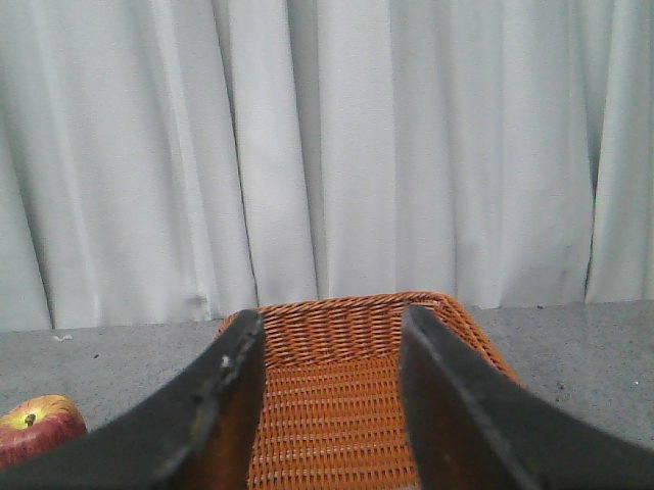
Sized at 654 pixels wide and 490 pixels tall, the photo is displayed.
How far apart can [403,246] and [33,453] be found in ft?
1.436

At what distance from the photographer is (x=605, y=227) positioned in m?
0.620

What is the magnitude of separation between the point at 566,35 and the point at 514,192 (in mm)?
183

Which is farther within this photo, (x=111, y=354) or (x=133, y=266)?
(x=133, y=266)

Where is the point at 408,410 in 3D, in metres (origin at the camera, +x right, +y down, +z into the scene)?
(0.017, 0.039, 0.106)

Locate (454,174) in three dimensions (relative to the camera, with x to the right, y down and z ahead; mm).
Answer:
(160, -64, 638)

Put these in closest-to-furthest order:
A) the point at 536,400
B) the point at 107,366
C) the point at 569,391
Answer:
the point at 536,400, the point at 569,391, the point at 107,366

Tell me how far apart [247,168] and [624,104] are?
445 mm

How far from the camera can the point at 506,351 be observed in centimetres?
55.3

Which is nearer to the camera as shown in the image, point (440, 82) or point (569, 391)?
point (569, 391)

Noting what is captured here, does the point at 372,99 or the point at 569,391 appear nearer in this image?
the point at 569,391

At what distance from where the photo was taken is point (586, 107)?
60.5 centimetres

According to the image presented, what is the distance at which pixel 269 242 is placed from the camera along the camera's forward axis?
2.086 ft

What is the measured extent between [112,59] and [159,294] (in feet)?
0.975

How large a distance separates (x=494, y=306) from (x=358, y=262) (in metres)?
0.189

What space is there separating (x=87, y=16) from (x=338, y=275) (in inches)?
16.64

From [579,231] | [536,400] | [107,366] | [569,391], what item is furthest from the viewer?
[579,231]

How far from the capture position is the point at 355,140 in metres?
0.599

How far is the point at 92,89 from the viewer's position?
1.963ft

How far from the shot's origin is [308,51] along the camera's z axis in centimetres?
60.0

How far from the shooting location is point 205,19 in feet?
1.902

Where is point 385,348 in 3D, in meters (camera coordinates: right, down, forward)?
(0.061, 0.131, 0.530)

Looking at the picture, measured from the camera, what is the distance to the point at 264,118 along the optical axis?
59.7cm
